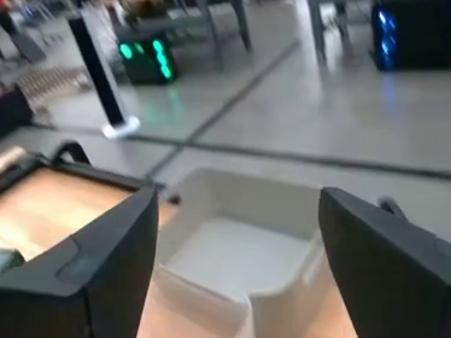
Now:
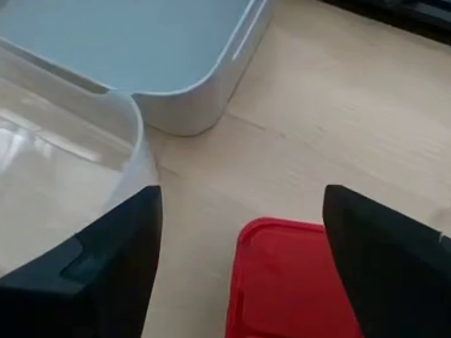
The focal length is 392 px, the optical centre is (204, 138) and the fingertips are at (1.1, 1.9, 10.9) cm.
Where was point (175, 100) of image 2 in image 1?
[271, 301]
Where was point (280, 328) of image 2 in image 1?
out of view
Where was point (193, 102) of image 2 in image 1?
[281, 306]
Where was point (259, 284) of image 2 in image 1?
out of view
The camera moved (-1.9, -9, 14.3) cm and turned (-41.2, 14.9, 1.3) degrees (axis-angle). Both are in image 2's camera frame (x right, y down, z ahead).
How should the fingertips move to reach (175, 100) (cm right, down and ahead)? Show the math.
Same point in image 1: (271, 301)
Lens distortion: small
Corrected for the turn = (271, 301) rotated by (41.2, -14.9, -1.3) degrees = (164, 4)
Disparity in y = 4 - 100 = -96 px
Pixels from centre = 4 - 138 = -134 px
Depth = (focal length * move down - pixels from centre * move ahead) / disparity = (392 * (-9) - (-134) * 14.3) / (-96) = (-3528 - (-1916.2)) / (-96) = -1611.8 / (-96) = 16.8 cm
Right of the camera = (x - centre x) * depth / focal length = (175 - 204) * 16.8 / 392 = -1.2 cm
Down from the camera = (y - centre y) * depth / focal length = (100 - 138) * 16.8 / 392 = -1.6 cm
Offset = (right, down, depth) - fingertips = (-1.2, -1.6, 16.8) - (1.1, 1.9, 10.9) = (-2.3, -3.5, 5.9) cm
Would closing now pinch that exact spot? no
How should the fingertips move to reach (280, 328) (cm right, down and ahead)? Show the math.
Same point in image 1: out of view, so can't triangulate
Estimated depth: about 13.4 cm
Right of the camera = (x - centre x) * depth / focal length = (280 - 204) * 13.4 / 392 = 2.6 cm
Down from the camera = (y - centre y) * depth / focal length = (328 - 138) * 13.4 / 392 = 6.5 cm
Offset = (right, down, depth) - fingertips = (2.6, 6.5, 13.4) - (1.1, 1.9, 10.9) = (1.5, 4.6, 2.5) cm
Would closing now pinch that exact spot? no
